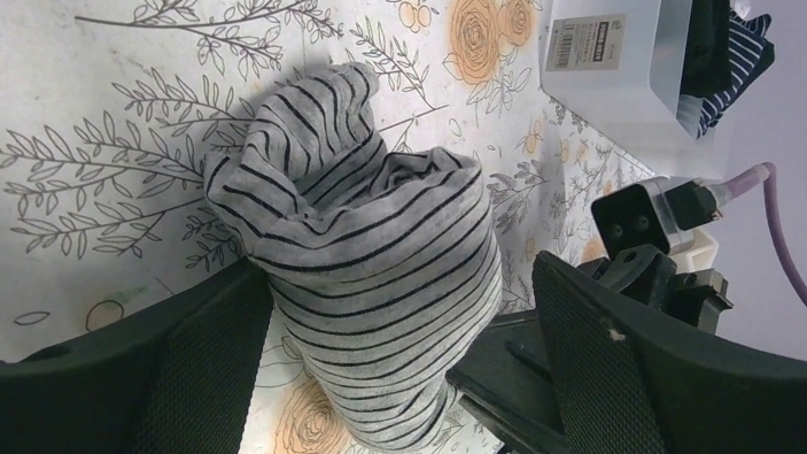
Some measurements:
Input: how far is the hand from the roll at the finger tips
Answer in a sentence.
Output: The gap is 1.3 inches.
